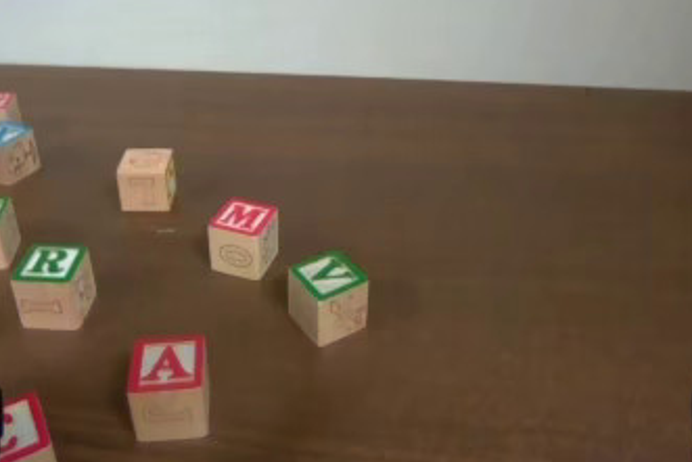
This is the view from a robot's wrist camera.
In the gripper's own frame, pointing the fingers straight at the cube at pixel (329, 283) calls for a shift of 0.7 centimetres to the right and 12.2 centimetres down.
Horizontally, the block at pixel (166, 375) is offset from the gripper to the left.
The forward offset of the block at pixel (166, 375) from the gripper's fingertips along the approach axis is 14.3 centimetres.
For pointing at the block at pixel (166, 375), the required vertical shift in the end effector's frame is down.
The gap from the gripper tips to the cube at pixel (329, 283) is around 23.6 centimetres.
